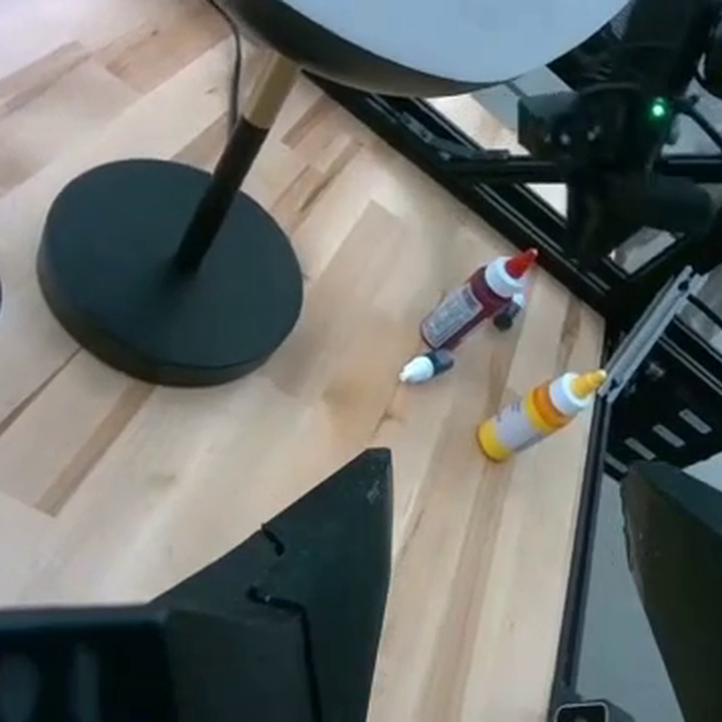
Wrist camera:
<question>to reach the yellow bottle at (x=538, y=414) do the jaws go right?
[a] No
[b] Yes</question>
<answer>b</answer>
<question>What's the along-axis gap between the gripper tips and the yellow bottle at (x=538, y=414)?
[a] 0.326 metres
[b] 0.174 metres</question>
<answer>a</answer>
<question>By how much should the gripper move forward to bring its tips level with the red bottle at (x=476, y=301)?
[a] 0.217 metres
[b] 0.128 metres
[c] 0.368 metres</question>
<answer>c</answer>
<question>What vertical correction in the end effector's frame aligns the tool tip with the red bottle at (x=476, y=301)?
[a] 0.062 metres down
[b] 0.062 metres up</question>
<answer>a</answer>
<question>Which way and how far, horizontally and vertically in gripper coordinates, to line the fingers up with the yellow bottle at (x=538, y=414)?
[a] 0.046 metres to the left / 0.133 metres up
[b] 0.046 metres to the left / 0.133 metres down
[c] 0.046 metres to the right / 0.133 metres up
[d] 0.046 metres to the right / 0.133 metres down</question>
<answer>d</answer>
